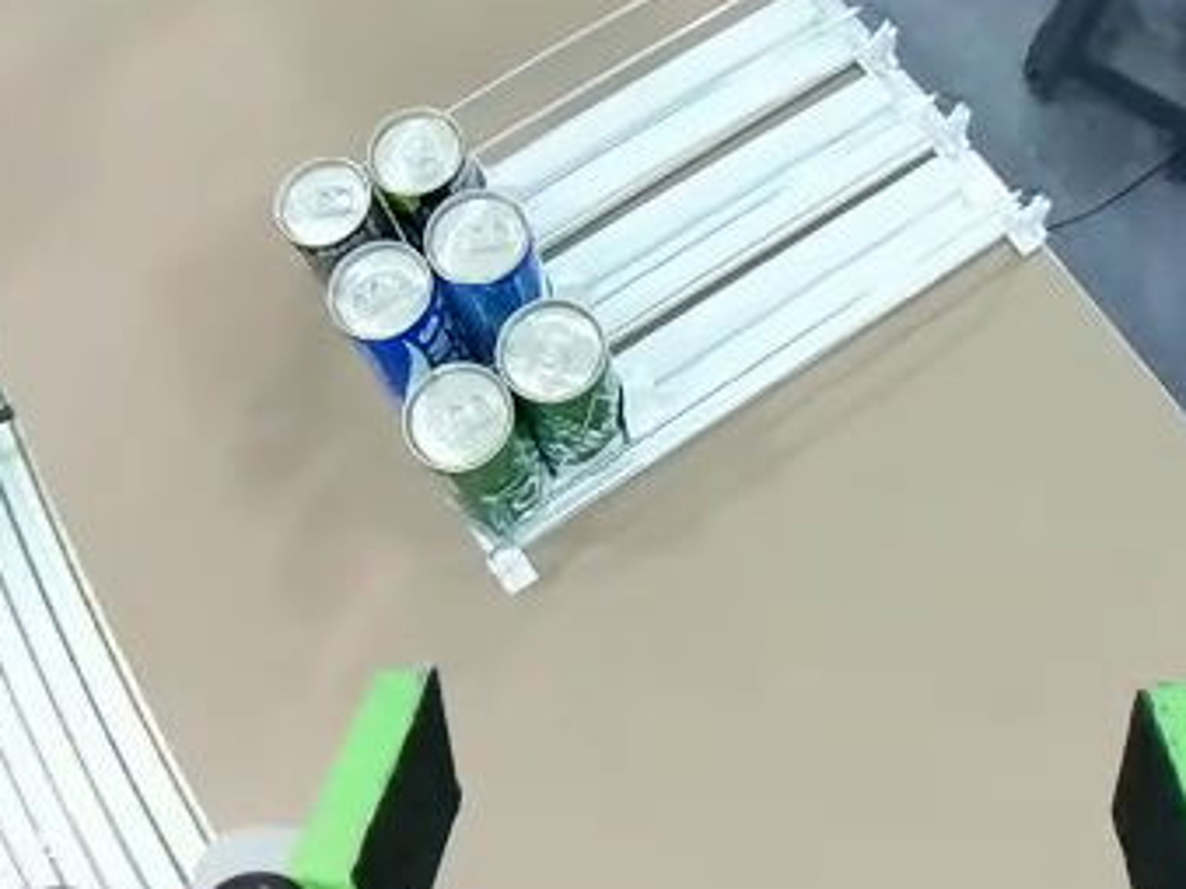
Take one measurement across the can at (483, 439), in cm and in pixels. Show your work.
Actual size ≈ 4.5 cm
Endpoints: (442, 478), (513, 411)
Size in pixels = √((513 - 442)² + (478 - 411)²) = 98 px
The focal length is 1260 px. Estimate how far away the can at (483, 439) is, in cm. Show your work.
Depth = focal length × actual size / size in pixels = 1260 × 4.5 / 98 = 57.9 cm
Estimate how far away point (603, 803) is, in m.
0.64
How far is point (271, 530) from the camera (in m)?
0.69
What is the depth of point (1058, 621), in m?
0.67
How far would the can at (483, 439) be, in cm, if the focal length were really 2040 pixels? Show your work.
Depth = focal length × actual size / size in pixels = 2040 × 4.5 / 98 = 93.7 cm
